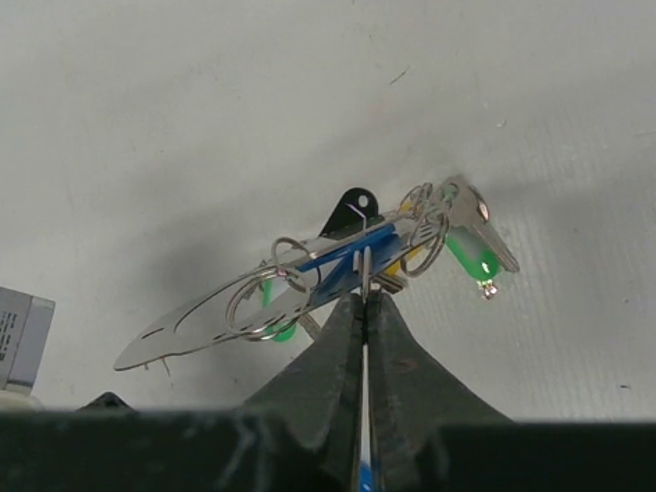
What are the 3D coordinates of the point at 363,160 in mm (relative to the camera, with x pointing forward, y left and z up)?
(298, -18, 43)

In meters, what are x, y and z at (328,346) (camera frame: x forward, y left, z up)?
(0.104, 0.000, -0.017)

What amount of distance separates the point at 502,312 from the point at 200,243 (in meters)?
0.180

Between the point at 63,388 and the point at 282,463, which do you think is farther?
the point at 63,388

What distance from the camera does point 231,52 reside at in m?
0.332

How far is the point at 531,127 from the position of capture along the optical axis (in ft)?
0.832

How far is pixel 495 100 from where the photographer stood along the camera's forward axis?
0.261 m

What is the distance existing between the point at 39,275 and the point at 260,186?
0.204 metres

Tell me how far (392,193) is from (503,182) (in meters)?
0.055

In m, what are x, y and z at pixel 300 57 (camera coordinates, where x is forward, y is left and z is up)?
(0.310, 0.014, 0.098)

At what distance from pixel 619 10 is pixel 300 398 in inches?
8.82

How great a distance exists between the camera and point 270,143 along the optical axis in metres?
0.325

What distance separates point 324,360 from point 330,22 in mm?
240

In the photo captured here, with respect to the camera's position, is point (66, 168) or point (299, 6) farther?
point (66, 168)

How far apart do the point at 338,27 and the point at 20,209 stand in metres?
0.279

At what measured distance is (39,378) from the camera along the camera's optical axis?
1.480 ft

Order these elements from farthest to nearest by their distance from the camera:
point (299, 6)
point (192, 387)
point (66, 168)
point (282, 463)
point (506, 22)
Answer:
point (66, 168) > point (192, 387) > point (299, 6) > point (506, 22) > point (282, 463)

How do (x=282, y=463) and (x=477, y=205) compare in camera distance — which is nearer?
(x=282, y=463)

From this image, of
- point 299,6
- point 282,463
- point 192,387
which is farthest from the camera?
point 192,387

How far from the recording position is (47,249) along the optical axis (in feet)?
1.412

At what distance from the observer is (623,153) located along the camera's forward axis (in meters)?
0.236

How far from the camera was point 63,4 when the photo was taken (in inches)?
15.61

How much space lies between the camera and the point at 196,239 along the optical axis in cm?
36.0
